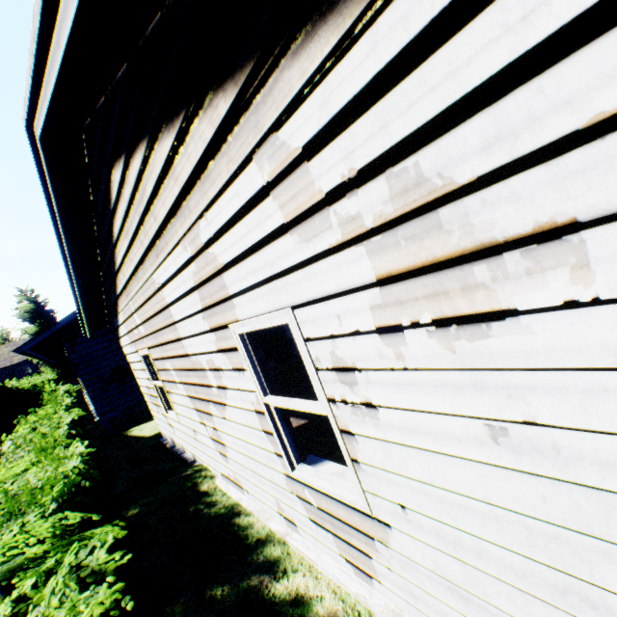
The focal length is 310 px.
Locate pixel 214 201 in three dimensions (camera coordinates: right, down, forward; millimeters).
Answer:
(-709, -811, 2326)

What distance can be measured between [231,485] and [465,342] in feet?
16.0

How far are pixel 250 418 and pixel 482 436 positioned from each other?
8.18ft

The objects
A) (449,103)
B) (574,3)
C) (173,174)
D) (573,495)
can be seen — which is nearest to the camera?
(574,3)

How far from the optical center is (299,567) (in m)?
3.15

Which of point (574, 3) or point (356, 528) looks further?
point (356, 528)

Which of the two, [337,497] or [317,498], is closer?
[337,497]

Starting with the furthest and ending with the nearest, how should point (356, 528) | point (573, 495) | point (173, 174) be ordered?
1. point (173, 174)
2. point (356, 528)
3. point (573, 495)

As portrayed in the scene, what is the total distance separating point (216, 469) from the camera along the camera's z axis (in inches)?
208

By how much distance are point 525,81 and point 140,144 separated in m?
3.19

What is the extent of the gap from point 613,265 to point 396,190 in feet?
2.40

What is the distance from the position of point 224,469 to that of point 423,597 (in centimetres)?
355

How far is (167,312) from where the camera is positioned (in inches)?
167

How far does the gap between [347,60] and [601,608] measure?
7.93 feet

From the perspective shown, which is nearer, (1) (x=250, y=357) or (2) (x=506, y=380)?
(2) (x=506, y=380)

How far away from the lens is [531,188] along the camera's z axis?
37.3 inches

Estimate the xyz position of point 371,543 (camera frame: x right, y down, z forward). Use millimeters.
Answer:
(484, 1798, 2363)

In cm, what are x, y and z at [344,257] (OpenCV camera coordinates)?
(19, -26, 159)

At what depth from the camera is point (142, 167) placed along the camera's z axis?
3121 millimetres

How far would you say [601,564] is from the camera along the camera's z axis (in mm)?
1178

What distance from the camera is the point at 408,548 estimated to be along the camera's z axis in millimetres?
2041

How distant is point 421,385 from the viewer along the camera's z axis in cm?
151

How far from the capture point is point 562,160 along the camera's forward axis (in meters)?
0.88
